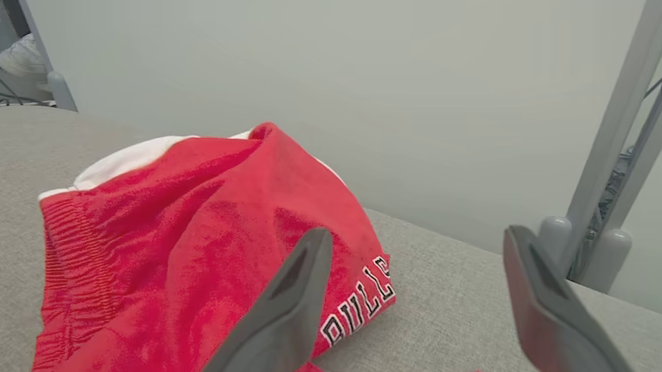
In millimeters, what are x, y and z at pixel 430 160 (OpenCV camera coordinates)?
(142, -36, 601)

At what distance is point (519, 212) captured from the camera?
55.5 cm

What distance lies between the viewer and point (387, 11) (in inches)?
21.04

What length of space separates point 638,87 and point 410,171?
31.4 cm

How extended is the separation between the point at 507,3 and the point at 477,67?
0.078 metres

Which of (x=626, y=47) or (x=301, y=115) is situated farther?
(x=301, y=115)

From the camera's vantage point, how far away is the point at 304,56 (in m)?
0.638

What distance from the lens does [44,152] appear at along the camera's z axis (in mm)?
504

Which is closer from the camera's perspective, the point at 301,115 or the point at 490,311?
the point at 490,311

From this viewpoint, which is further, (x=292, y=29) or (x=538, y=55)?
(x=292, y=29)

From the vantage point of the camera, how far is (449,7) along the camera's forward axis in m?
0.489

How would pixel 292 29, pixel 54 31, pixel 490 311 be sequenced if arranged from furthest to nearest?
pixel 54 31
pixel 292 29
pixel 490 311

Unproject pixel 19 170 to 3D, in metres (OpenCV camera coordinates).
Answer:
(-0.300, -0.014, 0.472)

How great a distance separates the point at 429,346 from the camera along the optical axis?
232 millimetres

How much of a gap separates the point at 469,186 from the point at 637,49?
0.863 ft

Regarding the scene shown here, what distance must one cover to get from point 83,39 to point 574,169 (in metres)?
0.901

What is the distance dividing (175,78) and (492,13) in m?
0.569

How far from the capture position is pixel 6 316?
0.954 feet

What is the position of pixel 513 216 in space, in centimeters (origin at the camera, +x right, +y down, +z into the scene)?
(25.1, 4.2, 56.1)

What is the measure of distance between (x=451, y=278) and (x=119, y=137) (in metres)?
0.418

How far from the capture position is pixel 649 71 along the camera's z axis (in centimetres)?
39.9

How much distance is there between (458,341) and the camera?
23.3 centimetres

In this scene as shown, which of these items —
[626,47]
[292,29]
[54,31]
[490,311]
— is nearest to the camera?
[490,311]
